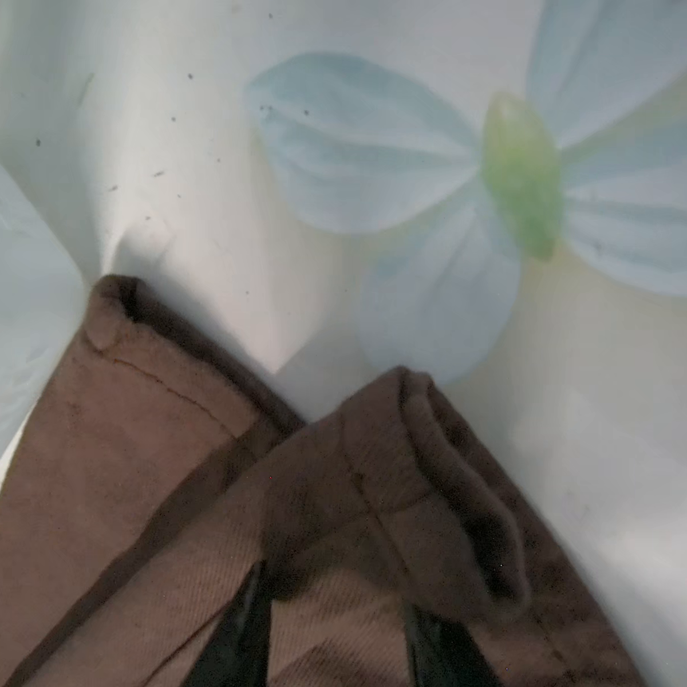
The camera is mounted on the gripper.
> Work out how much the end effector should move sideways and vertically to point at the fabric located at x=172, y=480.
left: 4.8 centimetres, up: 0.2 centimetres
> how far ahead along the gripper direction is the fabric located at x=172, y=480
2.9 centimetres
